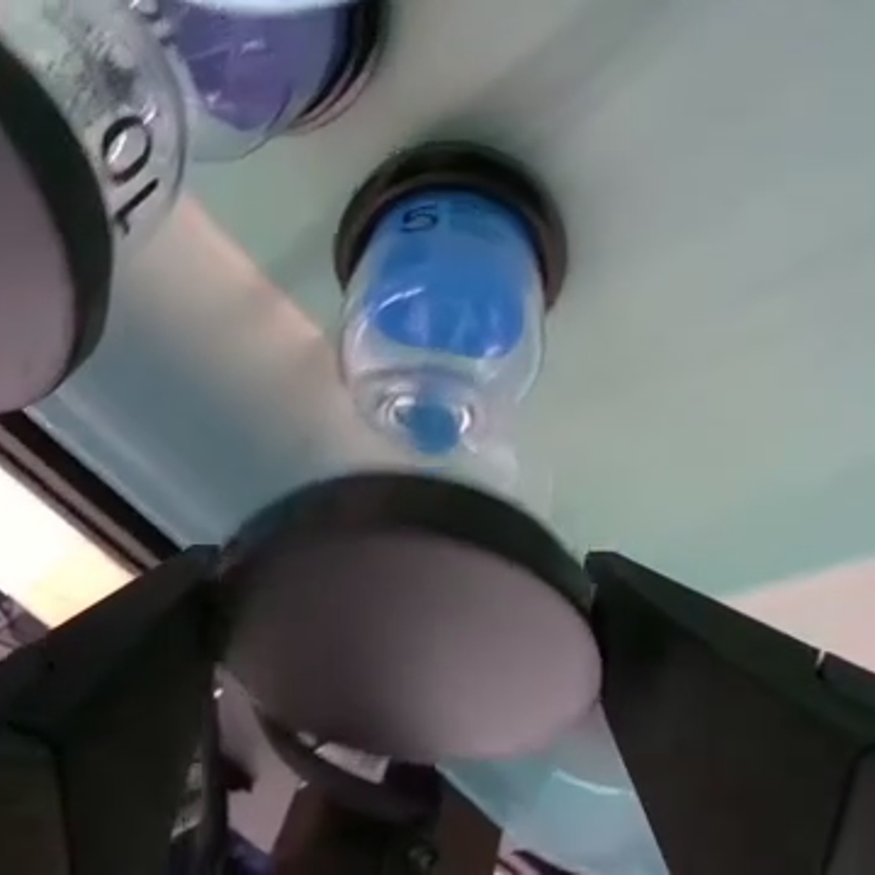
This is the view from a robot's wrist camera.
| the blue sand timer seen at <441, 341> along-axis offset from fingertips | 0.028 m |
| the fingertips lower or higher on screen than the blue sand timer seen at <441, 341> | lower |
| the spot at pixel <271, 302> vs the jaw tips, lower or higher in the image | higher |
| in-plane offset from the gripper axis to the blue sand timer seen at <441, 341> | right by 0.008 m, then up by 0.028 m |
